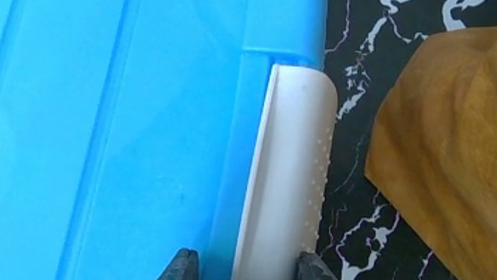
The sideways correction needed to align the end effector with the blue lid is 5 centimetres left.
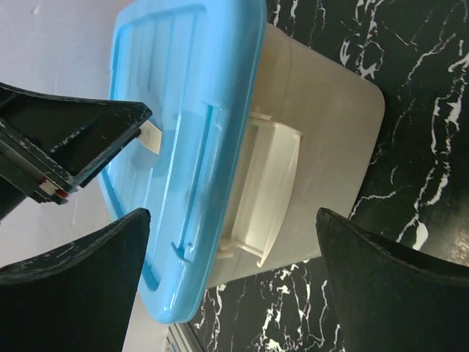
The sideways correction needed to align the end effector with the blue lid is 3 centimetres left.
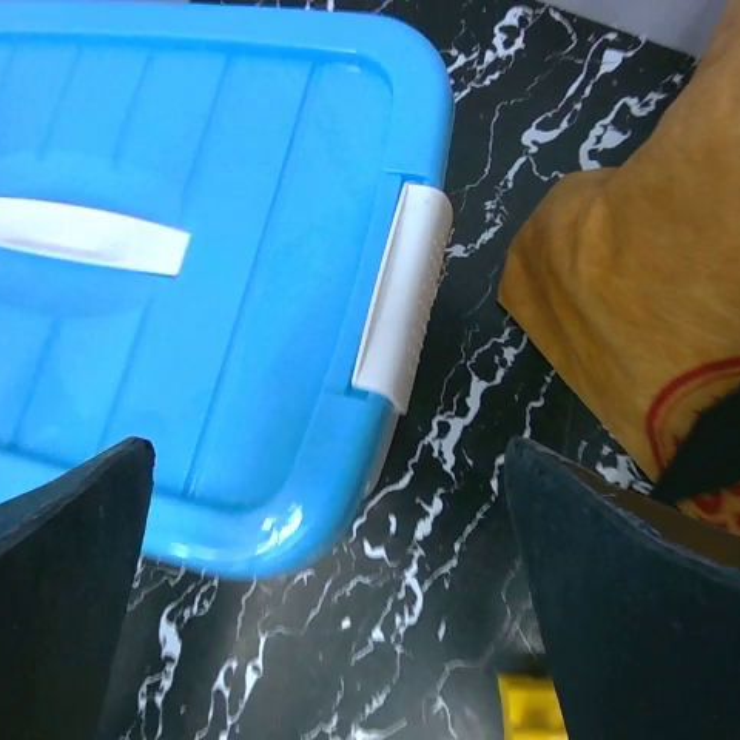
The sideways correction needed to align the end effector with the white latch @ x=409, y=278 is 3 centimetres right.
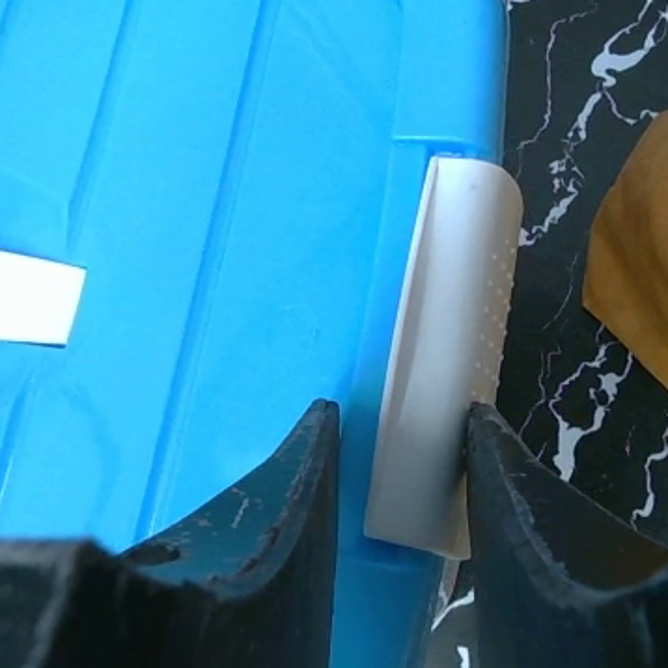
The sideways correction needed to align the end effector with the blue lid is 5 centimetres left.
